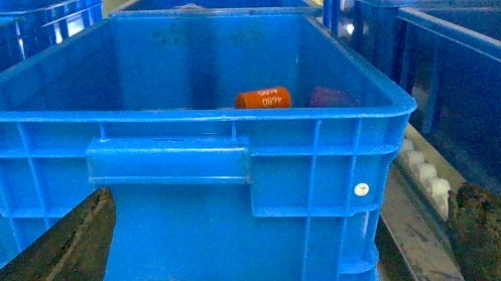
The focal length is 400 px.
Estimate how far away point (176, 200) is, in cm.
27.8
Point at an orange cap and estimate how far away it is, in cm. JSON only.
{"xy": [274, 98], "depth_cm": 60.6}
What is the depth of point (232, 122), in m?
0.251
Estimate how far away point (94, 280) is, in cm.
8.9
